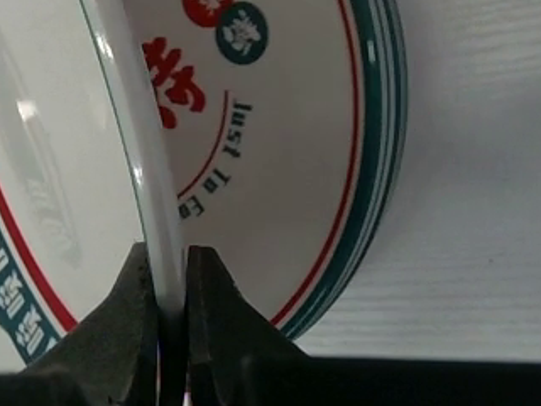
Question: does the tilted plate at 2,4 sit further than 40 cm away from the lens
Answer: no

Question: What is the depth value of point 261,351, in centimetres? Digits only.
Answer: 8.9

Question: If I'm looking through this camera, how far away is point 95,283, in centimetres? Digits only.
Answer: 22.9

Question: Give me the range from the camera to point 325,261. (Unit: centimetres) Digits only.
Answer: 19.4

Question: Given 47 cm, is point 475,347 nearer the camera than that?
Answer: yes

